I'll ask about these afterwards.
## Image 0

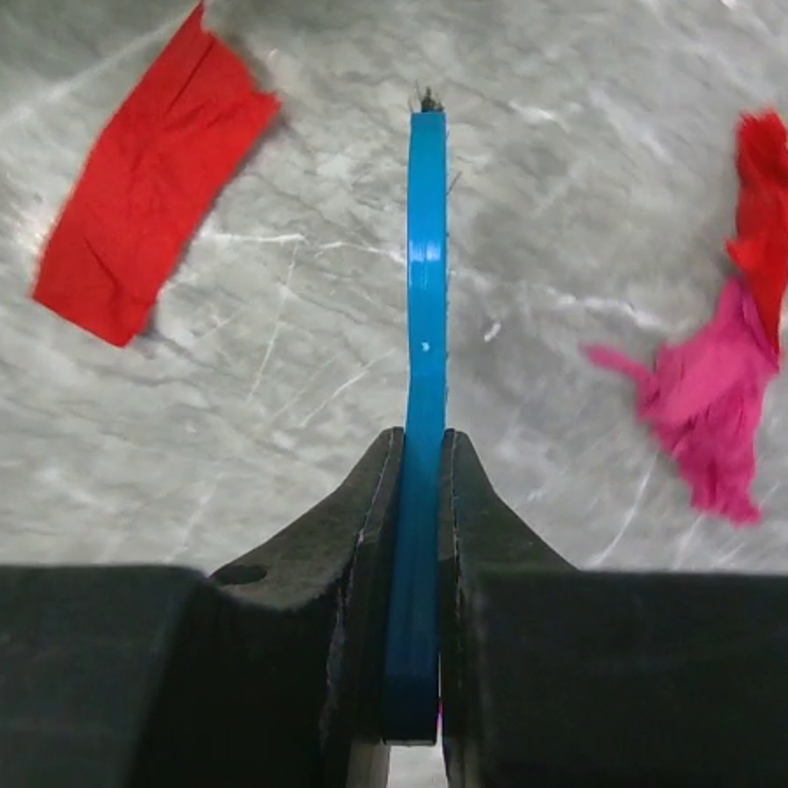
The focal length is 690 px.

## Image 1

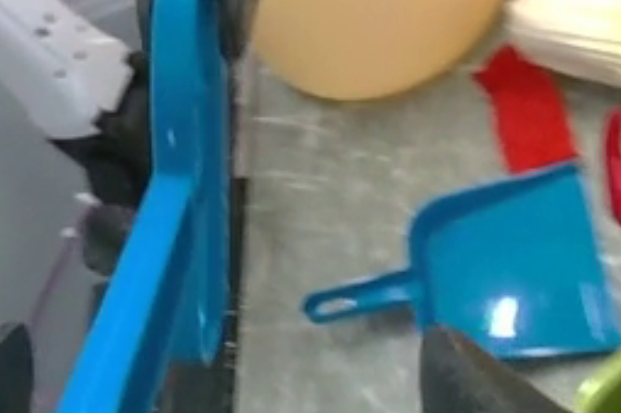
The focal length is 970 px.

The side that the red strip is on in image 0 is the left.
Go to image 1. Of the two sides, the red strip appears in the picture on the right.
